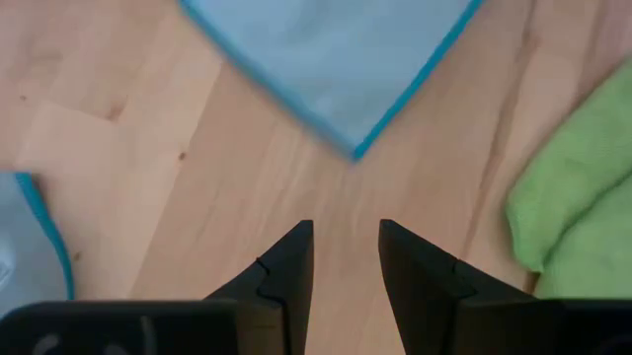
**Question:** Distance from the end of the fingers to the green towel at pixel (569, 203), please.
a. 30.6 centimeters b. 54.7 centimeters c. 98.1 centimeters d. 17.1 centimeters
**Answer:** d

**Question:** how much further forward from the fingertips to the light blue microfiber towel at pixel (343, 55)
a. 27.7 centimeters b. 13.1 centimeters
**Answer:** b

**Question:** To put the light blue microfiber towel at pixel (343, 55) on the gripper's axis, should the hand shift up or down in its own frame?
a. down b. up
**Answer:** b

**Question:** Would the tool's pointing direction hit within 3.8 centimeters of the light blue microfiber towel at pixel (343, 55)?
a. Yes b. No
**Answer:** b

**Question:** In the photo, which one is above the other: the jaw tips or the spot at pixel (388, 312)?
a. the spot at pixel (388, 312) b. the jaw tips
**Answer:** b

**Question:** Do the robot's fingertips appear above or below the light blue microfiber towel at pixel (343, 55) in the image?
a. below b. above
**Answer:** a

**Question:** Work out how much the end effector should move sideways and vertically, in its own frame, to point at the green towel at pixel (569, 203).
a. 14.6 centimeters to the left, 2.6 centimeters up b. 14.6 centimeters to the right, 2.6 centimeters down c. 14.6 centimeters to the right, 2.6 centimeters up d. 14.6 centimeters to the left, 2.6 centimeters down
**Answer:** b

